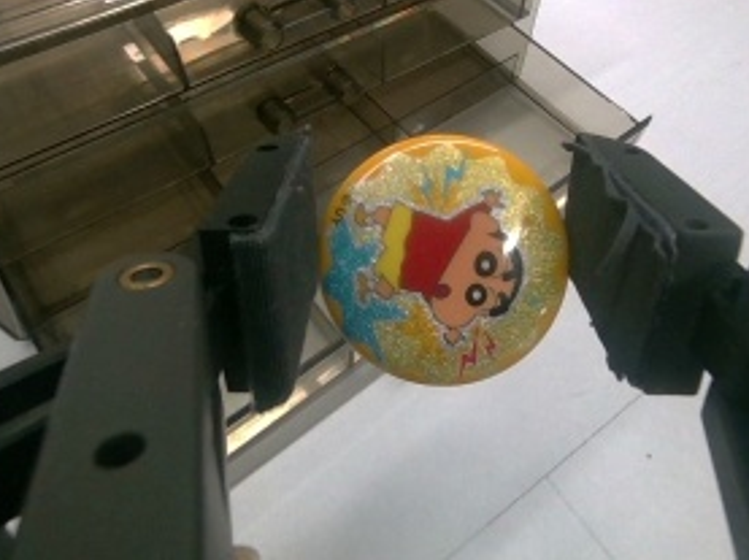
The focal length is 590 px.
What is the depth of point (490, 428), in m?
0.190
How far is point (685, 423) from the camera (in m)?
0.195
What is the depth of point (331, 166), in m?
0.242
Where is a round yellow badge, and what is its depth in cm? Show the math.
Location: (444, 231)
Opposite edges: (444, 136), (444, 382)
Apparent size = 382 - 136 = 246 px
Actual size ~ 4.4 cm
Depth = focal length * actual size / apparent size = 590 * 4.4 / 246 = 10.6 cm
